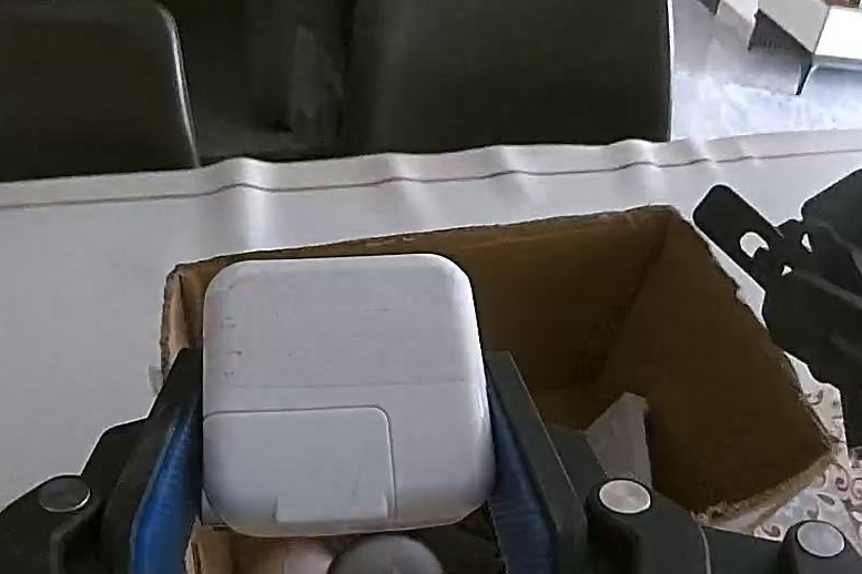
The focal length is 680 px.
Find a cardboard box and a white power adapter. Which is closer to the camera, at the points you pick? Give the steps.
Cardboard box: at (606, 306), depth ≈ 33.9 cm
White power adapter: at (347, 416), depth ≈ 9.6 cm
Comparison: 9.6 < 33.9
Closer to the camera: white power adapter
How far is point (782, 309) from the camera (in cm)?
13.0
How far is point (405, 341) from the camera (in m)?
0.102
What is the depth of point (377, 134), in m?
0.757
